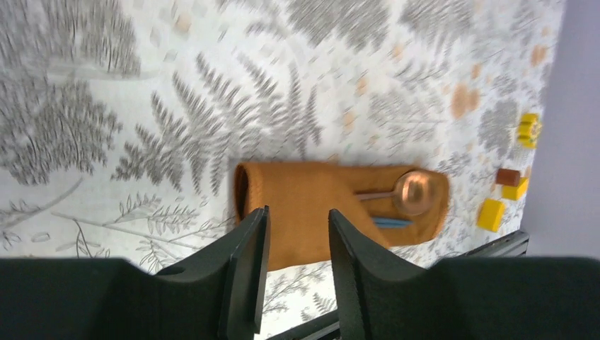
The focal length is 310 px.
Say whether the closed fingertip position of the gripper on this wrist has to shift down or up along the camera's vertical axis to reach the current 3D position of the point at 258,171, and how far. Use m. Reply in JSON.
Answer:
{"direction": "up", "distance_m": 0.020}

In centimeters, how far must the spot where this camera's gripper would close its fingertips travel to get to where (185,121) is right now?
9.8

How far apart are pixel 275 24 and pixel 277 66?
1.16 inches

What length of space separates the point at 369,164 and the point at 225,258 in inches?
9.73

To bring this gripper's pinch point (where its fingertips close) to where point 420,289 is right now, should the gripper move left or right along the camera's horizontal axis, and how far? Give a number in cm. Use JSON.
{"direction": "right", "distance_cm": 1.9}

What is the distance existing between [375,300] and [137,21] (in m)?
0.186

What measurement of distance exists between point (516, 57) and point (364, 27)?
0.376 meters

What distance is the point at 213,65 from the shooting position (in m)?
0.197

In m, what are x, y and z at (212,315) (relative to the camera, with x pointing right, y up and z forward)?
(-0.018, -0.029, 0.061)

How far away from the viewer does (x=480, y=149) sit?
472 mm

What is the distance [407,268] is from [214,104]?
0.547 ft

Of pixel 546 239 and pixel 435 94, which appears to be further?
pixel 546 239

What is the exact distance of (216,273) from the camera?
69 millimetres

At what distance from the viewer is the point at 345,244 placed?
96 mm

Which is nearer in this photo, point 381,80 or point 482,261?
point 482,261

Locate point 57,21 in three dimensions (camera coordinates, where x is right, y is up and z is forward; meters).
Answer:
(-0.119, 0.074, 0.147)

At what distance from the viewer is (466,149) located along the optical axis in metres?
0.441

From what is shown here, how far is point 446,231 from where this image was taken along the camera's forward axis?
0.446 m

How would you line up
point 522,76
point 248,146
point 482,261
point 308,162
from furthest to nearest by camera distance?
point 522,76, point 308,162, point 248,146, point 482,261

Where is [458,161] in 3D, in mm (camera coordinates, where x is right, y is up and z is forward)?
(223, 16, 431)

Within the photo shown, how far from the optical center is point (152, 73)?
176 mm

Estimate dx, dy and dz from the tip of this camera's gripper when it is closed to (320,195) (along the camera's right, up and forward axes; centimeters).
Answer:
(1.8, 0.0, 9.8)

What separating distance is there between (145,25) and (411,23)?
258 mm

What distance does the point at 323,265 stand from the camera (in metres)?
0.295

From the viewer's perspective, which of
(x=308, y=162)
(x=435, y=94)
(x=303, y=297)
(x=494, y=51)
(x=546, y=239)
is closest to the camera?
(x=308, y=162)

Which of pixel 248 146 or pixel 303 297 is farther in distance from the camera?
pixel 303 297

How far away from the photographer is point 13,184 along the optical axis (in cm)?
14.7
